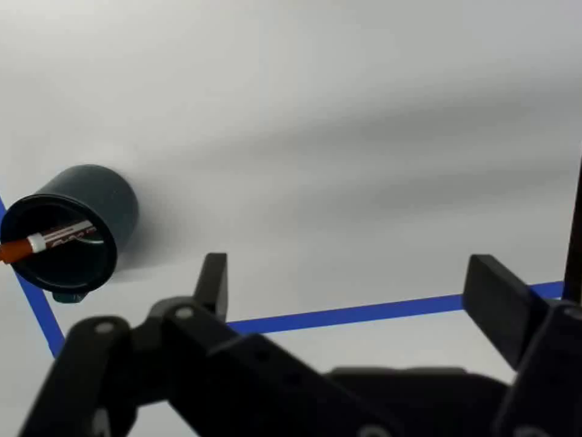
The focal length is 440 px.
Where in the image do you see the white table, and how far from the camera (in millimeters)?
(295, 91), 422 millimeters

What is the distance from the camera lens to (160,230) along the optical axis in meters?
0.48

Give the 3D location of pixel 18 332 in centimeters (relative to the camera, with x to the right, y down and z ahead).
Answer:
(-34.1, 14.3, 53.6)

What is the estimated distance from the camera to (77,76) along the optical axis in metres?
0.41

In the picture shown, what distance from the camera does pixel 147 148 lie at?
0.44 meters

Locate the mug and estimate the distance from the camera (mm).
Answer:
[110,197], 412 mm

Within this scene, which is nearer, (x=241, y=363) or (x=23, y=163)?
(x=241, y=363)

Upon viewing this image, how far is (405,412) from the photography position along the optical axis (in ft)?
0.28

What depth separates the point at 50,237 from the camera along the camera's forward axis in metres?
0.40

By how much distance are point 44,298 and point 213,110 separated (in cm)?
31.0

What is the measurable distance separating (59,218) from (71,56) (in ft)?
0.50

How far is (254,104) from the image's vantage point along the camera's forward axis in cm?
42.6

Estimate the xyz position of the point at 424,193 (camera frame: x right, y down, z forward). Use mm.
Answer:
(139, -26, 475)

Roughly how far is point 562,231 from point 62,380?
53.6 centimetres

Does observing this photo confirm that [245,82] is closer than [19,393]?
Yes

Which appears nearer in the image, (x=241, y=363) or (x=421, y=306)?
(x=241, y=363)

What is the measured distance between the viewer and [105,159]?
1.460 feet

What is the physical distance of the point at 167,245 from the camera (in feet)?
1.61

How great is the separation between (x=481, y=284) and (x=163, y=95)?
1.155ft
